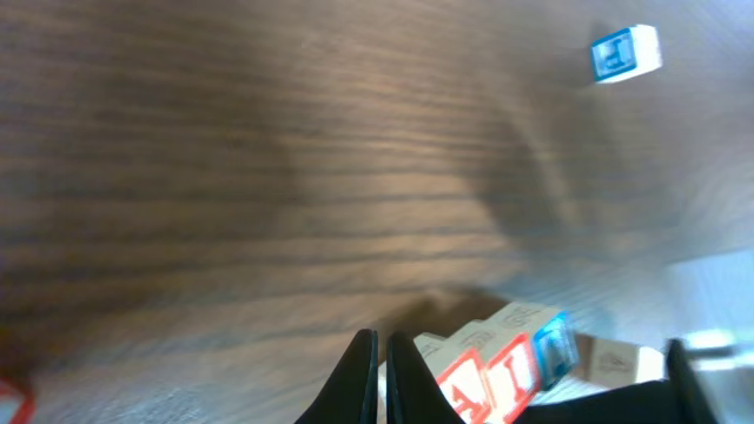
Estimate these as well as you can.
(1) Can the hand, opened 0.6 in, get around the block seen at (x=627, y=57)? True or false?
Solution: false
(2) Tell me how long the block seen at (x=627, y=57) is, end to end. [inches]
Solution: Roughly 1.9 in at its longest.
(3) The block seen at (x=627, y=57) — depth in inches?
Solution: The camera is 10.4 in from the block seen at (x=627, y=57).
